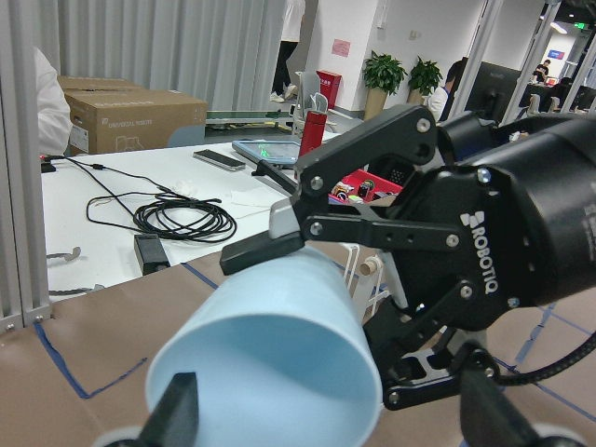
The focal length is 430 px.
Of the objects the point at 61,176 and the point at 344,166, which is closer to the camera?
the point at 344,166

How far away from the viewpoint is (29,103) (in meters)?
0.415

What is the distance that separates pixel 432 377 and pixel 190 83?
166.61 inches

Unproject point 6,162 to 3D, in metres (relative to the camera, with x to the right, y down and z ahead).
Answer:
(-0.289, -0.062, 0.424)

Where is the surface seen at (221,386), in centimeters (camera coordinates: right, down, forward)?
(-2.7, 5.6, 15.0)

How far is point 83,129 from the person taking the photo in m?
2.710

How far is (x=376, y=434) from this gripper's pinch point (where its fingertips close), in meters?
0.379

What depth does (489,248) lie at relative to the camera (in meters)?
0.190

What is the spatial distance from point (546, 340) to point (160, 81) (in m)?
3.798

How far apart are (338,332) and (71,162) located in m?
1.225

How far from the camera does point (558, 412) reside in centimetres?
58.2

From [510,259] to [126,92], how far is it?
3314mm

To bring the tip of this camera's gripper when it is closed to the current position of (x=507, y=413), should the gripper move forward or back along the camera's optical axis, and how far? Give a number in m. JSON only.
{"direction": "back", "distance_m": 0.044}

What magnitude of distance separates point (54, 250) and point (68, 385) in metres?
0.416

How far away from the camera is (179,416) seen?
122 mm

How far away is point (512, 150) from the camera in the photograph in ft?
0.590

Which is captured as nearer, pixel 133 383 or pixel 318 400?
pixel 318 400

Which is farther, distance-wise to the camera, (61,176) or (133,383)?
(61,176)

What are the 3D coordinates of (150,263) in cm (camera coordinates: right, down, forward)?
(-27.0, 6.8, 77.7)

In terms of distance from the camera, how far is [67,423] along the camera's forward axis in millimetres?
422

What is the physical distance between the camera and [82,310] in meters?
0.562

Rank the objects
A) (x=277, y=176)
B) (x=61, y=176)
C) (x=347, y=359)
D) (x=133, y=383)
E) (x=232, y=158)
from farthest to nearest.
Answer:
(x=232, y=158), (x=277, y=176), (x=61, y=176), (x=133, y=383), (x=347, y=359)

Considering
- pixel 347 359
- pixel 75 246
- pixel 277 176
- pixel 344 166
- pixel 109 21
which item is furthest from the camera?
pixel 109 21

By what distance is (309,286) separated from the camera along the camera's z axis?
0.152m

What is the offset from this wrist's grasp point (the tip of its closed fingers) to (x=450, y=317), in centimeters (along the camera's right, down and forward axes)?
(5.5, -1.6, 3.3)

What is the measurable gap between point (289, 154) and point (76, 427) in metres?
1.217

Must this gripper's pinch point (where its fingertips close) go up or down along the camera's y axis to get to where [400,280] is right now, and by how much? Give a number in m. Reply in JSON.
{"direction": "up", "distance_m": 0.033}
